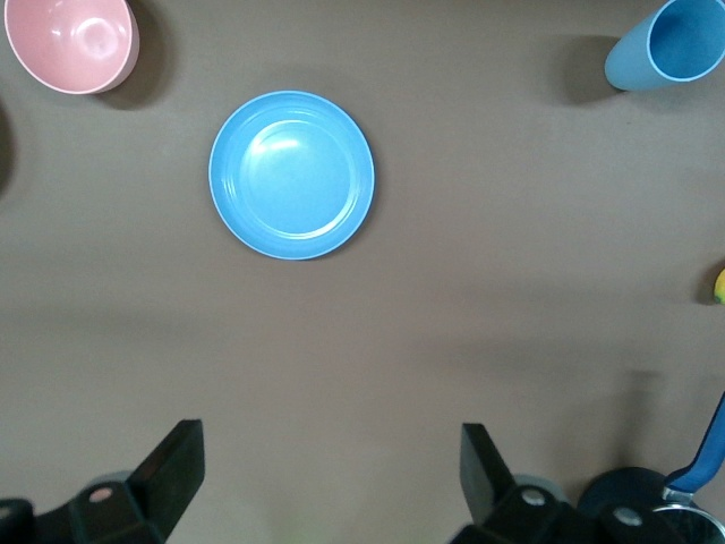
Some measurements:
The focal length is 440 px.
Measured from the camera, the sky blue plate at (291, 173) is 54.1 centimetres away.
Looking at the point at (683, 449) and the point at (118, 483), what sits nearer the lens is the point at (118, 483).
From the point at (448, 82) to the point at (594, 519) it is 51.0 centimetres.
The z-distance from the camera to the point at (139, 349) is 60.0 centimetres.
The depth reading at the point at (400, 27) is 51.1 centimetres.
